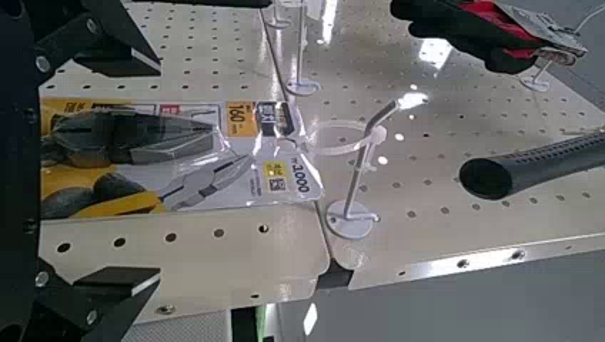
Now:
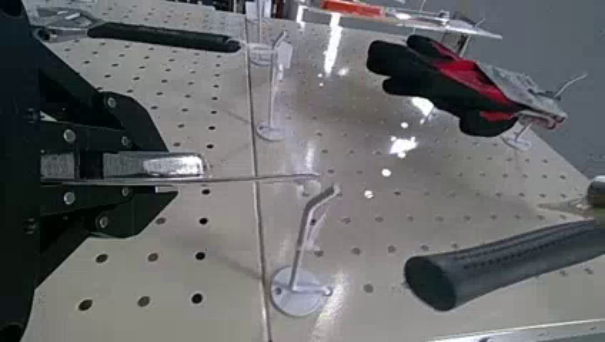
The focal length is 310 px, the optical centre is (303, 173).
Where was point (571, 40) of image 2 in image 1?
out of view
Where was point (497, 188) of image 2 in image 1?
[518, 126]
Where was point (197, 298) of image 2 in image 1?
[264, 228]
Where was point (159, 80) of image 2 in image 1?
[184, 47]
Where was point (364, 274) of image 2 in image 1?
[406, 203]
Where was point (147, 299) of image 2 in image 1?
[222, 232]
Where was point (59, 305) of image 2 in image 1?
[149, 238]
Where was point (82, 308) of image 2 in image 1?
[168, 241]
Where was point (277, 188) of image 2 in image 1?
[315, 139]
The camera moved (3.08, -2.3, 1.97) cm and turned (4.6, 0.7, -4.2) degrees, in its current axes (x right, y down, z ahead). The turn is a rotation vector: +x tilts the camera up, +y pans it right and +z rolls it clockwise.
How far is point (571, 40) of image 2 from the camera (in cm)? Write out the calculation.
In image 1: out of view, so can't triangulate
Estimated depth ≈ 159.2 cm
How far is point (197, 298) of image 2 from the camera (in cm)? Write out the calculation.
In image 1: (264, 228)
Lens distortion: small
Corrected for the turn = (264, 228) rotated by (-4.6, -0.7, 4.2) degrees = (255, 251)
Disparity in x = 255 - 197 = 58 px
Pixels from centre = 255 - 303 = -48 px
Depth = (focal length * move right - pixels from centre * move ahead) / disparity = (310 * 3.08 - (-48) * 1.97) / 58 = (954.8 - (-94.56)) / 58 = 1049.36 / 58 = 18.1 cm
